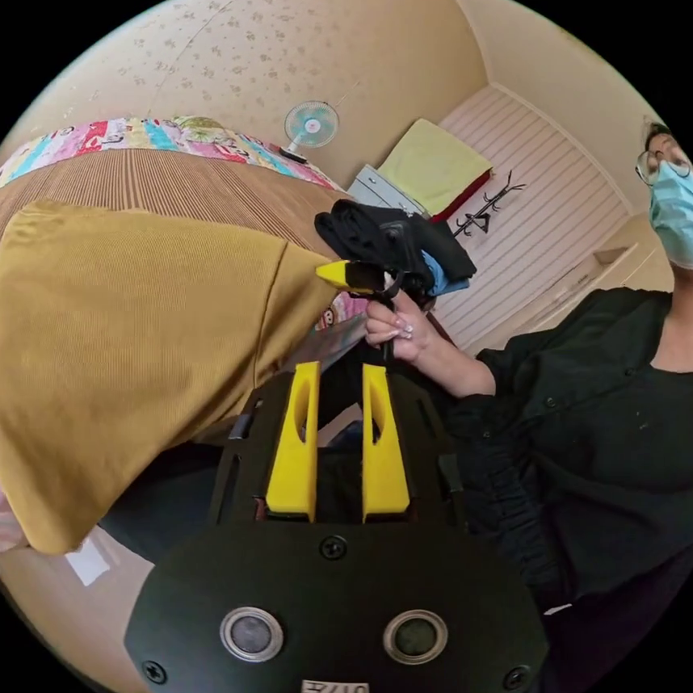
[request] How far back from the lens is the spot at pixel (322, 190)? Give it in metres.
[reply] ~1.157 metres.
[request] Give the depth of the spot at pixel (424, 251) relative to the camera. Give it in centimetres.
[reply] ~75.1 centimetres.
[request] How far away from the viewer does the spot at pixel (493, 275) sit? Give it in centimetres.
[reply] ~226.8 centimetres.
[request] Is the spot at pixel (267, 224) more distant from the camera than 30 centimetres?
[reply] Yes.
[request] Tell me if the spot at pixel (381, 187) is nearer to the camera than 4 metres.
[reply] Yes.
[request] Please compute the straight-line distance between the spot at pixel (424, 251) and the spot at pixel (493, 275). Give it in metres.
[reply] ~2.133 metres.
